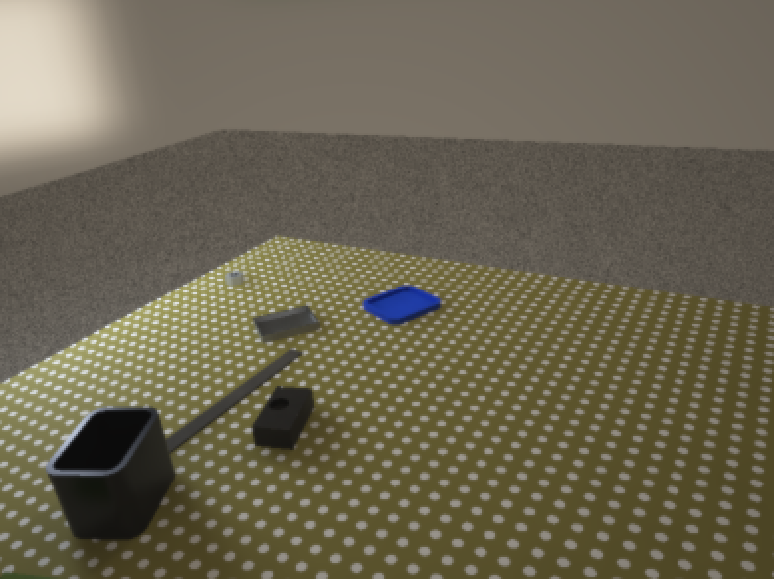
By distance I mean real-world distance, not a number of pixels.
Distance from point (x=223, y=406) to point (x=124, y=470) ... 235 millimetres
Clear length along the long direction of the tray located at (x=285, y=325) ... 92 millimetres
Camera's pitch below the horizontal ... 25 deg
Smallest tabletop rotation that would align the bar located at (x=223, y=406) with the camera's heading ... 33 deg
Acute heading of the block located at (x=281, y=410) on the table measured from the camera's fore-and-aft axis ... 13 deg
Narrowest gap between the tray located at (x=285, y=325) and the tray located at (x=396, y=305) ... 88 millimetres
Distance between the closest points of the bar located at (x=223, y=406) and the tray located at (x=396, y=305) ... 156 millimetres
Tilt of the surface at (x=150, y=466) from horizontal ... 90 deg
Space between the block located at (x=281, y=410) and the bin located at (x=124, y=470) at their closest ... 98 millimetres
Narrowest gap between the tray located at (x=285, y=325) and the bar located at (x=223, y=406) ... 45 millimetres
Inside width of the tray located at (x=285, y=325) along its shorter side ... 66 millimetres
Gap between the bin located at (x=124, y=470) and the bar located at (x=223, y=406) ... 9 millimetres
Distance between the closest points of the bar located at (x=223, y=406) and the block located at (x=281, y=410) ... 54 millimetres
